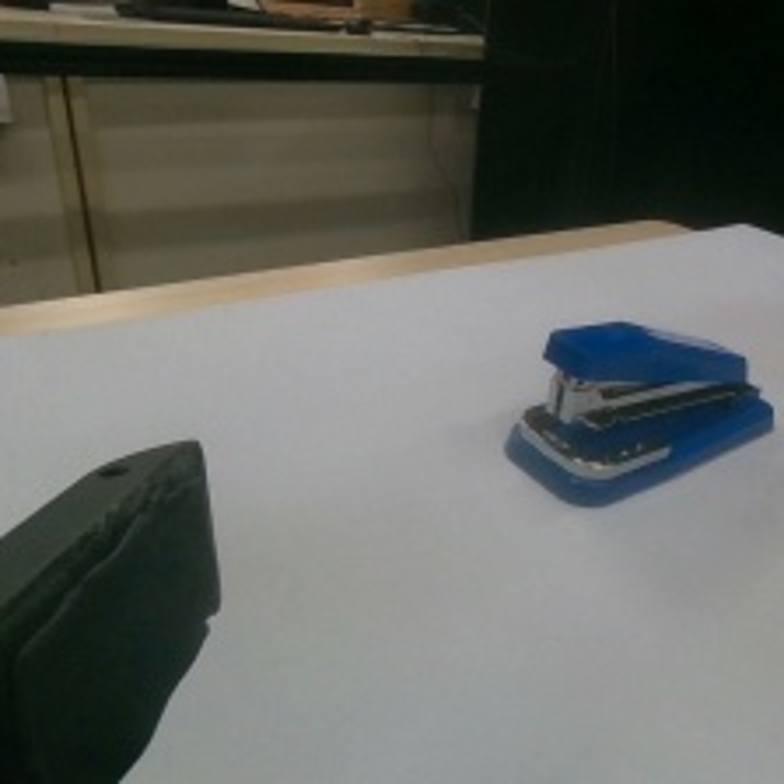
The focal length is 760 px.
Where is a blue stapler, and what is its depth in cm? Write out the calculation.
Location: (656, 404)
Edge pixels: (594, 326), (660, 476)
Size in the image = sqrt((660 - 594)^2 + (476 - 326)^2) = 164 px
True size: about 6.8 cm
Distance = focal length * true size / size in the image = 760 * 6.8 / 164 = 31.5 cm
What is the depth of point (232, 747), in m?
0.193
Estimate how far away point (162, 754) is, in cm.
18.9
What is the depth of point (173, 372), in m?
0.366
